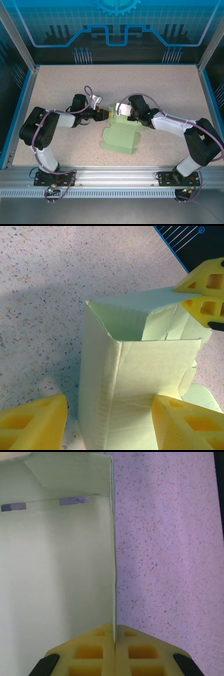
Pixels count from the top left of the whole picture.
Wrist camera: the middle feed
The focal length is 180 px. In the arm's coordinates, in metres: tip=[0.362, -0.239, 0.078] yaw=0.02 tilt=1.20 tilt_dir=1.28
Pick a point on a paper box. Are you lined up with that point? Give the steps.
Paper box: pixel (140, 370)
Going straight down, the gripper lands at: (109, 404)
Offset right in the image ≈ -0.002 m
Offset up in the image ≈ 0.010 m
Image right, in the arm's axes = (cos(yaw), sin(yaw)) = (cos(0.02), sin(0.02)) = (1.000, 0.020)
Image up, in the arm's axes = (-sin(yaw), cos(yaw)) = (-0.020, 1.000)
Move = offset right × image right + offset up × image up = -0.002 × (1.000, 0.020) + 0.010 × (-0.020, 1.000) = (-0.002, 0.010) m
Goal = tip + move = (0.362, -0.239) + (-0.002, 0.010) = (0.360, -0.229) m
Length of the move = √((-0.002)² + 0.010²) = 0.010 m
Lined up (within 0.02 m)? 0.010 < 0.02, so yes
